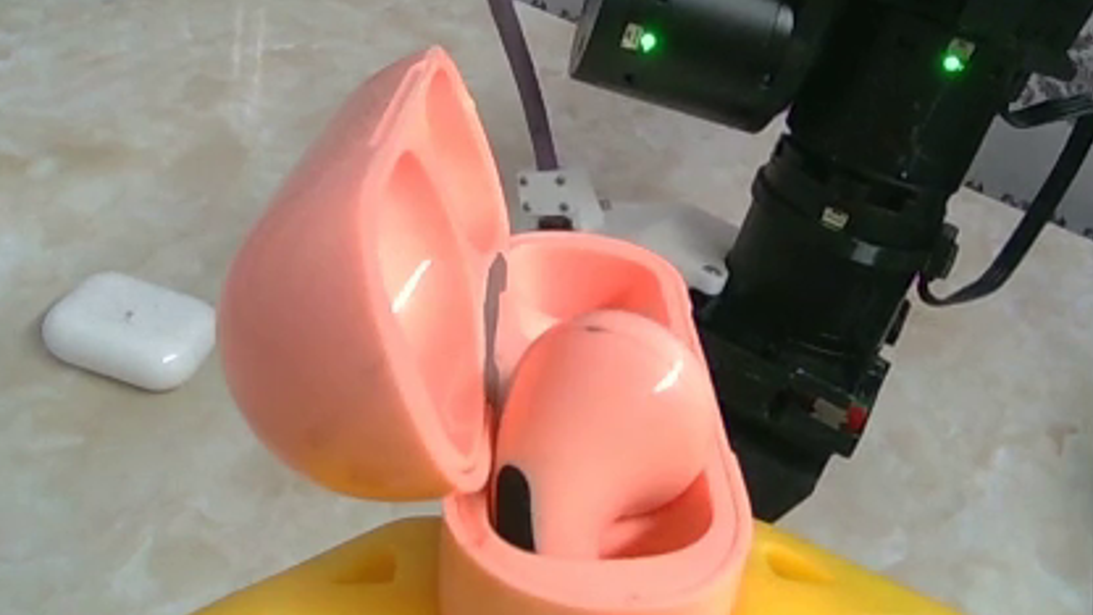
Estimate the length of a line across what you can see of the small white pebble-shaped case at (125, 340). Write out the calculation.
Physical span ≈ 4.0 cm
Edge pixels: (114, 376), (145, 281)
Span in pixels = √((145 − 114)² + (376 − 281)²) = 100 px
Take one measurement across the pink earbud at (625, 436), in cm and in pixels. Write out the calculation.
Physical span ≈ 1.5 cm
Edge pixels: (501, 428), (716, 442)
Span in pixels = √((716 − 501)² + (442 − 428)²) = 215 px
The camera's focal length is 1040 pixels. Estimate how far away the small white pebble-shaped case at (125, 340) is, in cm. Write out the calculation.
Distance = focal length × physical span ÷ span in pixels = 1040 × 4.0 ÷ 100 = 41.6 cm
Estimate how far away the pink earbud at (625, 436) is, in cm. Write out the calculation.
Distance = focal length × physical span ÷ span in pixels = 1040 × 1.5 ÷ 215 = 7.3 cm
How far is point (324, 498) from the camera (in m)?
0.366
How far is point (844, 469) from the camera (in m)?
0.433
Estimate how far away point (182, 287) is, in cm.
43.5
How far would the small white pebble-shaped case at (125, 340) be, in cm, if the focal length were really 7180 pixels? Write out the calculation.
Distance = focal length × physical span ÷ span in pixels = 7180 × 4.0 ÷ 100 = 287.2 cm
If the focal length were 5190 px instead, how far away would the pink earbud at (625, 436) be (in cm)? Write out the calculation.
Distance = focal length × physical span ÷ span in pixels = 5190 × 1.5 ÷ 215 = 36.2 cm
